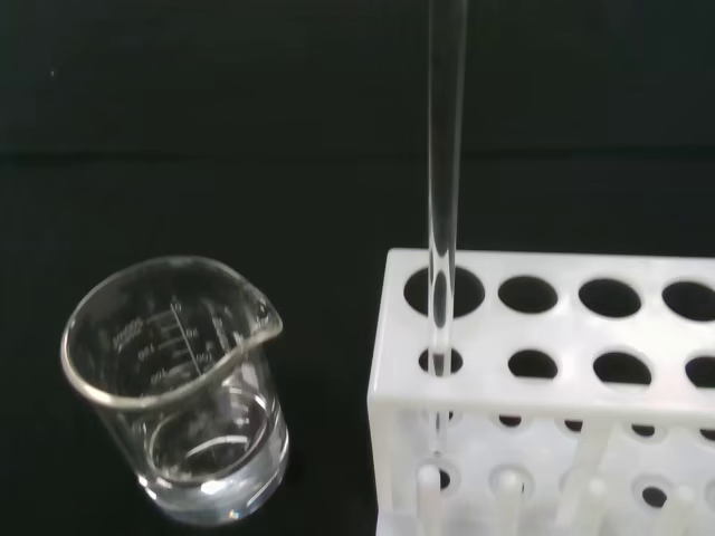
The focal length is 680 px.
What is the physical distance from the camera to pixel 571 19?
1.891 ft

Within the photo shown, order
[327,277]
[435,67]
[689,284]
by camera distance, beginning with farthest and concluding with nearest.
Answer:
[435,67] > [327,277] > [689,284]

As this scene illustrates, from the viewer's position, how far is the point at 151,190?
1.494ft

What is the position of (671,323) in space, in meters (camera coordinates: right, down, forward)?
(0.107, 0.019, 0.236)

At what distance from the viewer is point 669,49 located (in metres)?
0.531

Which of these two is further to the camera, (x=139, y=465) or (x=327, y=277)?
(x=327, y=277)

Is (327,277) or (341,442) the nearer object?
(341,442)

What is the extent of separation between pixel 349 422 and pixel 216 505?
0.236 feet

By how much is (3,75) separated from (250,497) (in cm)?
47.2

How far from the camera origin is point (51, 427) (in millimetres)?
330

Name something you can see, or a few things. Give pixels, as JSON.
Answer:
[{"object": "thin clear glass rod", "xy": [442, 189]}]

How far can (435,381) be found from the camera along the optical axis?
0.226 meters

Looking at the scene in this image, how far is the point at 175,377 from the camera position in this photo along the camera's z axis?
0.991 ft

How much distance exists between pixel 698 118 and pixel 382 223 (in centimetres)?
23.3

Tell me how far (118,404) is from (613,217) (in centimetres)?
30.1

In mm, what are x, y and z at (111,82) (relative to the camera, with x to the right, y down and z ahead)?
(-204, -153, 562)

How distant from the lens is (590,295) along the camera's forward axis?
0.255m

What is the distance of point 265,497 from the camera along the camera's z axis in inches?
11.50
